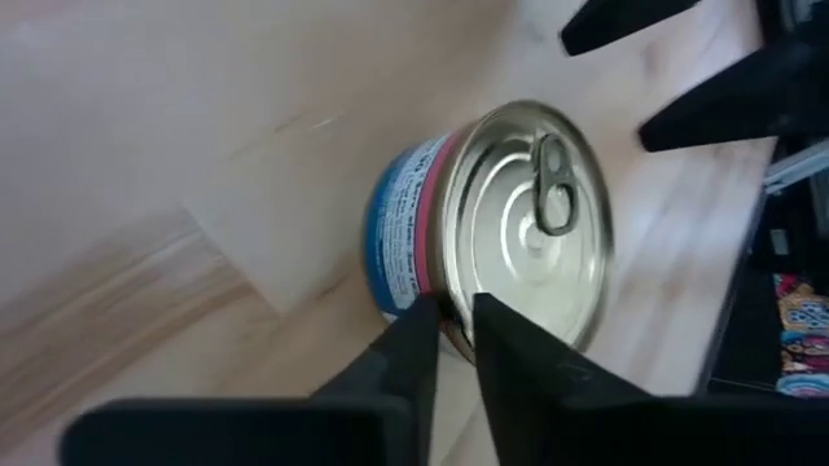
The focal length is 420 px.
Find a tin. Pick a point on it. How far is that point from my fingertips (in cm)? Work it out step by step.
Where the fingertips would meet: pixel (456, 310), depth ≈ 11.0 cm
Tin: pixel (487, 212), depth ≈ 11.7 cm
Ahead = object depth - fingertip depth = 11.7 - 11.0 = 0.7 cm
Right of the fingertips ≈ 0.9 cm
Down from the fingertips ≈ -2.6 cm
Distance = √(ahead² + right² + down²) = √(0.7² + 0.9² + (-2.6)²) = 2.8 cm
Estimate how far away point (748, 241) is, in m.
0.408
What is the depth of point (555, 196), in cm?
13.4
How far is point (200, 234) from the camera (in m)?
0.108
